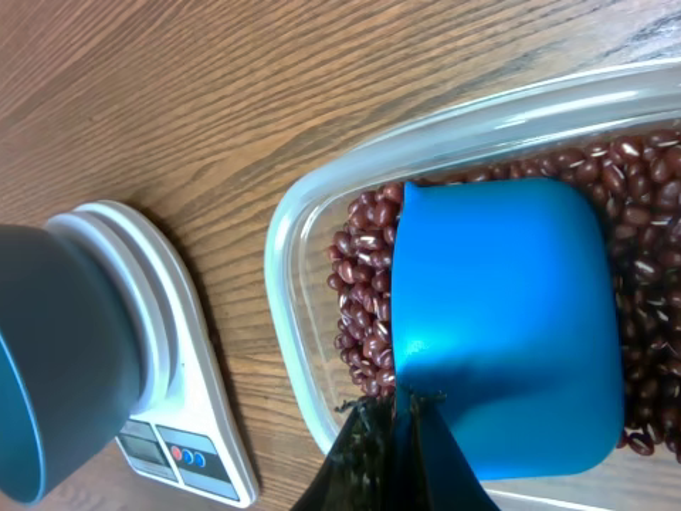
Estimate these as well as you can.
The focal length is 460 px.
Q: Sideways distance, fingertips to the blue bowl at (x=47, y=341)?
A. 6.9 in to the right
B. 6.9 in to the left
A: B
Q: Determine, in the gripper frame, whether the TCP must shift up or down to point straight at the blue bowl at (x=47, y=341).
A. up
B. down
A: B
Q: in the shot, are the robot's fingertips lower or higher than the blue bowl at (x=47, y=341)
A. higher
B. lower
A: B
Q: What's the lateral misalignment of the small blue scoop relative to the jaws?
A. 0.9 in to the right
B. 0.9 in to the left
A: A
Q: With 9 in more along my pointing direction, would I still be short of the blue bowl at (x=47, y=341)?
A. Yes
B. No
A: B
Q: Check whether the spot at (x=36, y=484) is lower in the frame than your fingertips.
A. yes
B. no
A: A
